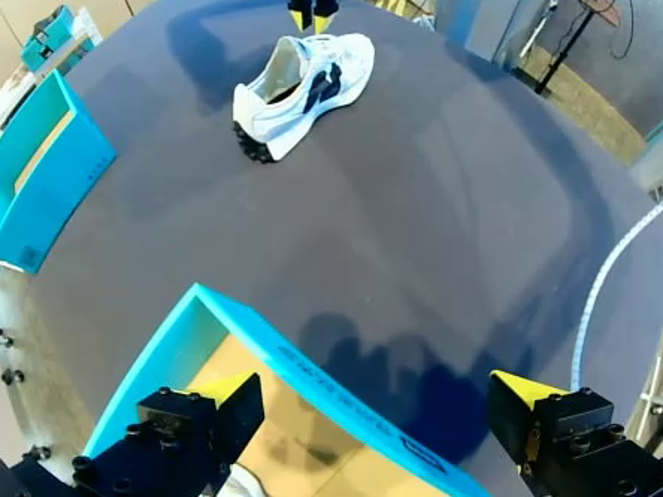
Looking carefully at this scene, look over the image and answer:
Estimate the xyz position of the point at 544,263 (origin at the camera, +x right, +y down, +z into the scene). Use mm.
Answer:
(304, 20, 381)

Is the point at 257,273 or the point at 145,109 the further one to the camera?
the point at 145,109

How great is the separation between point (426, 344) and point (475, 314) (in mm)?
76

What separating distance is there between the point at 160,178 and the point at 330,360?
0.389 m

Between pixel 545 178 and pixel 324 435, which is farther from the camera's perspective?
pixel 545 178

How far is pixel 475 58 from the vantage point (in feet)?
1.702

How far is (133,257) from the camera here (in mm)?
420

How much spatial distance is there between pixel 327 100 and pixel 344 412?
42.3cm

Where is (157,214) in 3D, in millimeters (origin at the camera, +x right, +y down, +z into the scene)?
(-274, -54, 439)

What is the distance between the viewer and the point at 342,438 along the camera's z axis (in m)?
0.326

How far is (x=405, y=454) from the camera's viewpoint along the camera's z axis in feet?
0.711

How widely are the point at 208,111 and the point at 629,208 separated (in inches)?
31.93

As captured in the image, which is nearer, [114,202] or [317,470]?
[317,470]

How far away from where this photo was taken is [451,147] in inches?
17.57

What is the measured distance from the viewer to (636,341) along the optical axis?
32.6 centimetres

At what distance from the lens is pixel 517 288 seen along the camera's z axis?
372 millimetres

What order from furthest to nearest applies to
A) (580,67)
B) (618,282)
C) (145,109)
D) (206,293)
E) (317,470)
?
(580,67) > (145,109) > (618,282) > (317,470) > (206,293)

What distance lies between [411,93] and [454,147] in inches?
5.11

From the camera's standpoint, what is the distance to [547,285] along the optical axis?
370 mm

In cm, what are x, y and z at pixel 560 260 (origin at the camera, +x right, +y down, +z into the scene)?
(33.8, 1.6, 38.0)

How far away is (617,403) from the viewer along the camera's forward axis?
29.9cm

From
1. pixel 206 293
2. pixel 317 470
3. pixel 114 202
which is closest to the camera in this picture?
pixel 206 293

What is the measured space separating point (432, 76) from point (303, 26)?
0.270m
